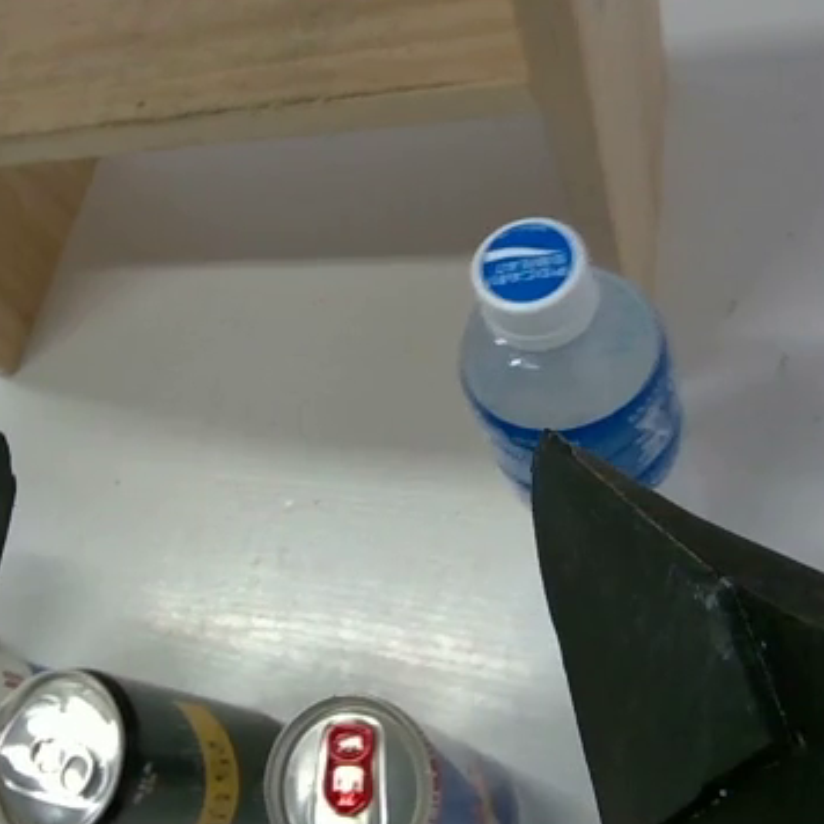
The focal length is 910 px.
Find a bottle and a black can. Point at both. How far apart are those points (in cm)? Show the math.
Bottle: at (565, 352), depth: about 24.9 cm
Black can: at (98, 760), depth: about 28.3 cm
Gap across the image: about 18.6 cm
Depth gap = 28.3 - 24.9 = 3.4 cm
Straight-line distance = sqrt(gap across the image^2 + depth gap^2) = sqrt(18.6^2 + 3.4^2) = 18.9 cm
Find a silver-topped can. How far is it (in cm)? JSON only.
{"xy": [376, 799], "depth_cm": 25.7}
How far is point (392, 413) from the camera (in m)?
0.47
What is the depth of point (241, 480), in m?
0.48
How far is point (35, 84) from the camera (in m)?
0.35
